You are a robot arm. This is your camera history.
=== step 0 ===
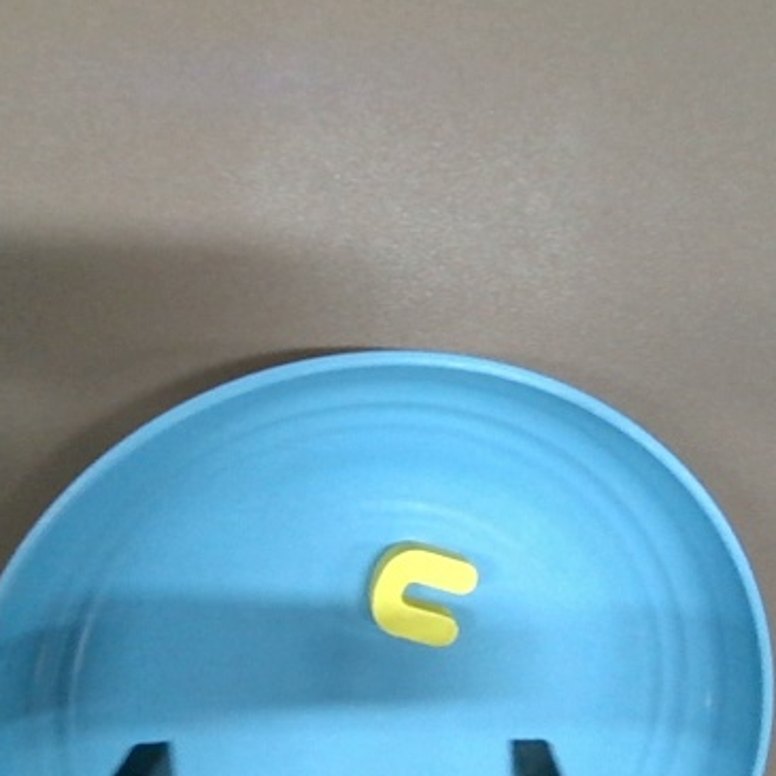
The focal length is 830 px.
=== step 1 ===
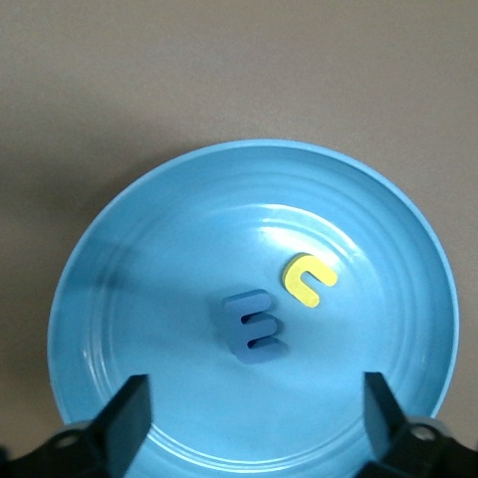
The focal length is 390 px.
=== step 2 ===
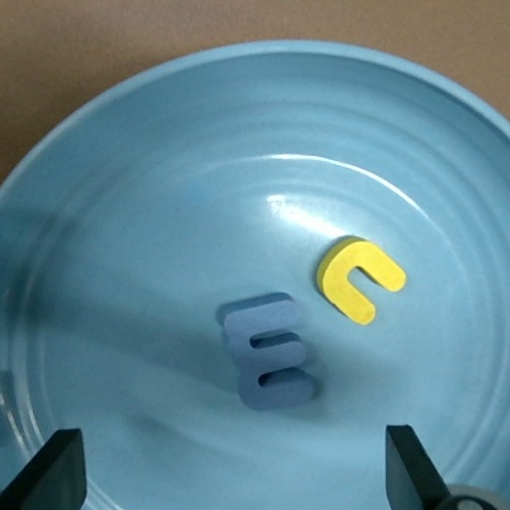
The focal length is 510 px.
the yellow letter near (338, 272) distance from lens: 0.159 metres
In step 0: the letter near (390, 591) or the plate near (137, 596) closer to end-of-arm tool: the letter
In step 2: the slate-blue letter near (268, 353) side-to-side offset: right 0.010 metres
